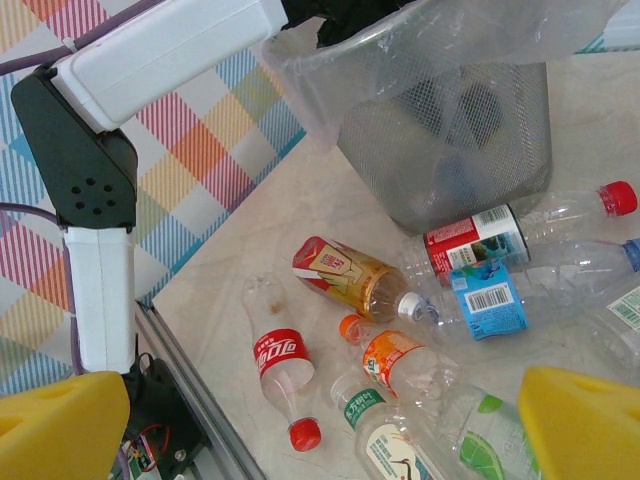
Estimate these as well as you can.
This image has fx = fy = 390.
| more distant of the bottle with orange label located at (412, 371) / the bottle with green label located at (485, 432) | The bottle with orange label. |
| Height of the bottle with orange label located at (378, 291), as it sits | 6.7 cm. |
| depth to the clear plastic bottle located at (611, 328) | 28.6 cm. |
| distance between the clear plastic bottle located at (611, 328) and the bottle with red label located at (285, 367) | 29.7 cm. |
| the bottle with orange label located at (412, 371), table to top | 6.0 cm. |
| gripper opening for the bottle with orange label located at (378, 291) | 5.9 cm. |
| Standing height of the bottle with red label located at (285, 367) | 6.3 cm. |
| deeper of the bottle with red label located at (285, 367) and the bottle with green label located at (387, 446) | The bottle with red label. |
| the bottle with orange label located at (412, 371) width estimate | 5.3 cm. |
